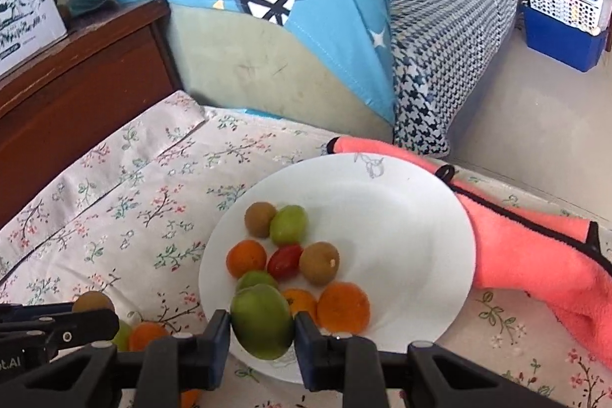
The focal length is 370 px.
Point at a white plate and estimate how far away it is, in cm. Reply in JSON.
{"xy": [389, 216], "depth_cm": 28.0}
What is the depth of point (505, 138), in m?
0.829
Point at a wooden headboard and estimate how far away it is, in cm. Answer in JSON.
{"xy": [17, 117], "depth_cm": 35.4}
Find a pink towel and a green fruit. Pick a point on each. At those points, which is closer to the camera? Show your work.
Pink towel: at (563, 276), depth ≈ 18.0 cm
Green fruit: at (264, 322), depth ≈ 13.3 cm
Compare the depths: 13.3 < 18.0
Answer: green fruit
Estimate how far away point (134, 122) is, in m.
0.462
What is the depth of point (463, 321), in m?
0.220
